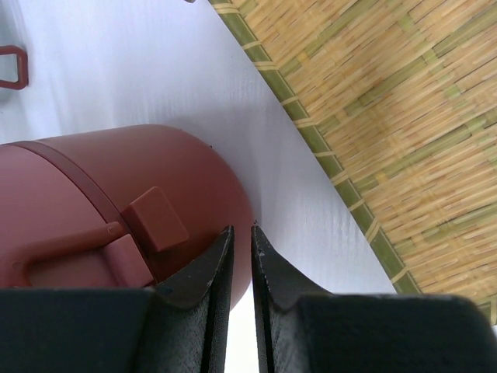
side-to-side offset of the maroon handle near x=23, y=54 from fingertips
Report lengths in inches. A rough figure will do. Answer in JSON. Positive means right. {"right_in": -8}
